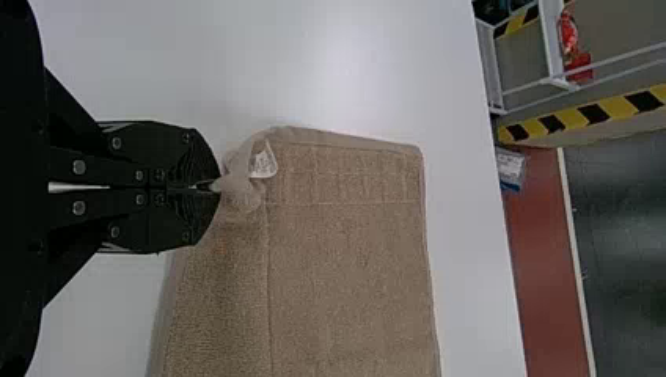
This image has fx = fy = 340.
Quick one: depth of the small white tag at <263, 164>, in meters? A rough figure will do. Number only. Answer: 0.28
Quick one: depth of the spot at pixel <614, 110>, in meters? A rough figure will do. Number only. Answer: 1.62
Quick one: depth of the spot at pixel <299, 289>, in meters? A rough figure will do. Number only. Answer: 0.30
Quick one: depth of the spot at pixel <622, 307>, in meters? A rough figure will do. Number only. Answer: 2.94
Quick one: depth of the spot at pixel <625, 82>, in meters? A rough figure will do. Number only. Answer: 1.56
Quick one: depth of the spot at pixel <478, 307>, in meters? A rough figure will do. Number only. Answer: 0.44
